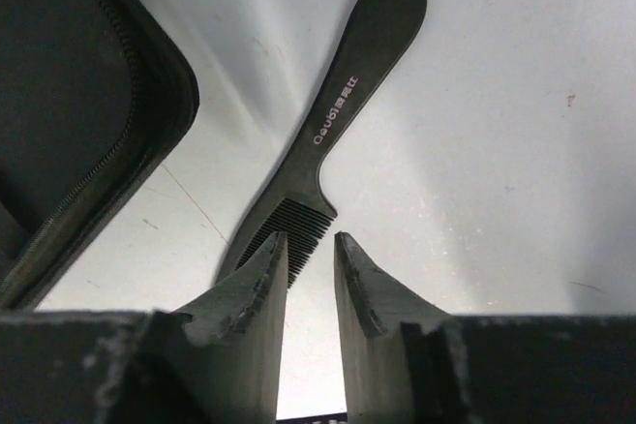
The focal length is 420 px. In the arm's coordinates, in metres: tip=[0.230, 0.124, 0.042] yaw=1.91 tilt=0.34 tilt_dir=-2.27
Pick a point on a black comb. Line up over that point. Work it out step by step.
Black comb: at (289, 210)
Where the gripper would land: (324, 192)
Error right in the picture ≈ -0.014 m
Error up in the picture ≈ -0.011 m
Picture right, in the arm's axes = (cos(yaw), sin(yaw)) = (cos(1.91), sin(1.91)) = (-0.333, 0.943)
Picture up, in the arm's axes = (-sin(yaw), cos(yaw)) = (-0.943, -0.333)
Move = error right * picture right + error up * picture up = -0.014 * (-0.333, 0.943) + (-0.011) * (-0.943, -0.333) = (0.015, -0.010) m
Goal = tip + move = (0.230, 0.124) + (0.015, -0.010) = (0.245, 0.114) m
Length of the move = sqrt(0.015^2 + (-0.010)^2) = 0.018 m
Already lined up (within 0.02 m)? 0.018 < 0.02, so yes
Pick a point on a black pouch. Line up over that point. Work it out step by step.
Black pouch: at (47, 89)
Where the gripper would land: (324, 192)
Error right in the picture ≈ -0.088 m
Error up in the picture ≈ 0.050 m
Picture right, in the arm's axes = (cos(yaw), sin(yaw)) = (cos(1.91), sin(1.91)) = (-0.333, 0.943)
Picture up, in the arm's axes = (-sin(yaw), cos(yaw)) = (-0.943, -0.333)
Move = error right * picture right + error up * picture up = -0.088 * (-0.333, 0.943) + 0.050 * (-0.943, -0.333) = (-0.018, -0.100) m
Goal = tip + move = (0.230, 0.124) + (-0.018, -0.100) = (0.212, 0.024) m
Length of the move = sqrt((-0.018)^2 + (-0.100)^2) = 0.102 m
Already lined up (within 0.02 m)? 0.102 >= 0.02, so no
